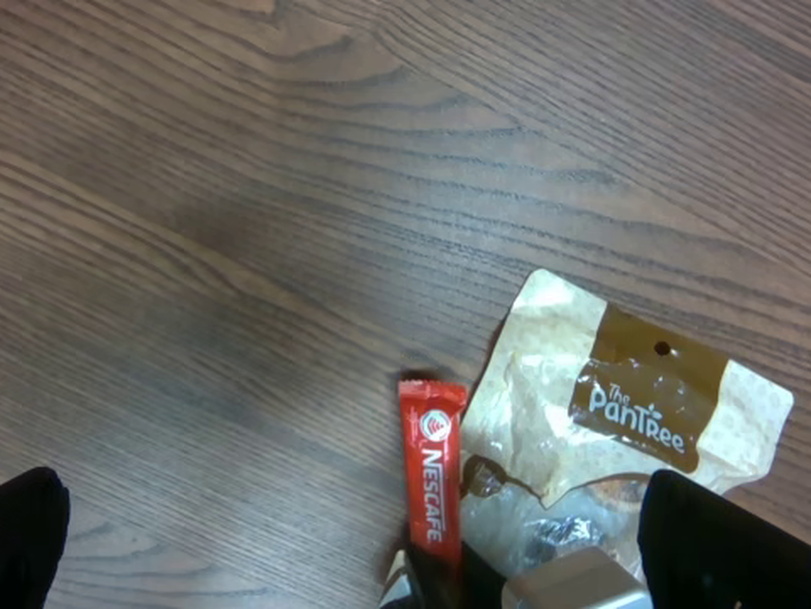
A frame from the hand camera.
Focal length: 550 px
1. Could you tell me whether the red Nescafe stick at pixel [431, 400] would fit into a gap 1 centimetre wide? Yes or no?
No.
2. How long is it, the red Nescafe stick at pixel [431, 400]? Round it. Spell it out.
Nine centimetres.
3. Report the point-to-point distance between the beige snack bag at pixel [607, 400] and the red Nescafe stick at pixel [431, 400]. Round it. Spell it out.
Nine centimetres.
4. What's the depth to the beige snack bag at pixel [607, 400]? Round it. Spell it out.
Twenty-eight centimetres.
